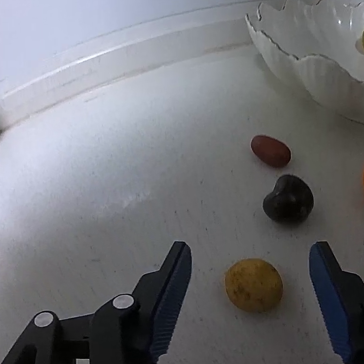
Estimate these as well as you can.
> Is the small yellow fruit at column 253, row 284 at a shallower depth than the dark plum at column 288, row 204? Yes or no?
yes
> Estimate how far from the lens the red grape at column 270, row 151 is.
7.3 inches
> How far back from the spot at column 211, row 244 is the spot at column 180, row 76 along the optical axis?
6.3 inches
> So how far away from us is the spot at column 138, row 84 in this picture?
13.0 inches
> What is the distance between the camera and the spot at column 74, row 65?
12.8 inches
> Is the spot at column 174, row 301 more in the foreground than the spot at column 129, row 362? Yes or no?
no
